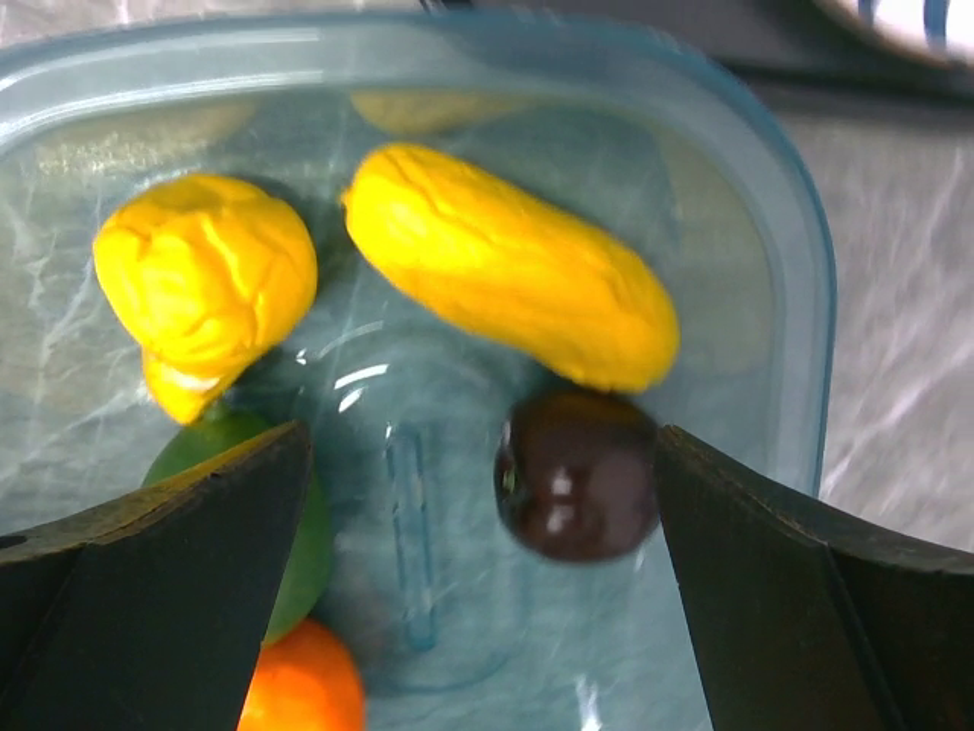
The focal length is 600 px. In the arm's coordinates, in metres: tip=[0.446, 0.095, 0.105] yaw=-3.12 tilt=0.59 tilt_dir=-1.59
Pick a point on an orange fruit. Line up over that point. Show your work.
Orange fruit: pixel (306, 686)
Spot straight below the gripper: (481, 344)
Error right in the picture ≈ -0.068 m
Error up in the picture ≈ -0.122 m
Picture right, in the arm's axes = (cos(yaw), sin(yaw)) = (cos(-3.12), sin(-3.12)) = (-1.000, -0.022)
Picture up, in the arm's axes = (-sin(yaw), cos(yaw)) = (0.022, -1.000)
Move = error right · picture right + error up · picture up = -0.068 · (-1.000, -0.022) + (-0.122) · (0.022, -1.000) = (0.065, 0.123) m
Goal = tip + move = (0.446, 0.095) + (0.065, 0.123) = (0.511, 0.218) m
Distance to move = √(0.065² + 0.123²) = 0.139 m
Lined up before moving (within 0.02 m)? 0.139 ≥ 0.02, so no
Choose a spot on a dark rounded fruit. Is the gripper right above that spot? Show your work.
Dark rounded fruit: pixel (572, 471)
Spot straight below the gripper: (481, 344)
Error right in the picture ≈ 0.029 m
Error up in the picture ≈ -0.029 m
Picture right, in the arm's axes = (cos(yaw), sin(yaw)) = (cos(-3.12), sin(-3.12)) = (-1.000, -0.022)
Picture up, in the arm's axes = (-sin(yaw), cos(yaw)) = (0.022, -1.000)
Move = error right · picture right + error up · picture up = 0.029 · (-1.000, -0.022) + (-0.029) · (0.022, -1.000) = (-0.030, 0.028) m
Goal = tip + move = (0.446, 0.095) + (-0.030, 0.028) = (0.416, 0.123) m
Distance to move = √((-0.030)² + 0.028²) = 0.041 m
Lined up (within 0.02 m)? 0.041 ≥ 0.02, so no
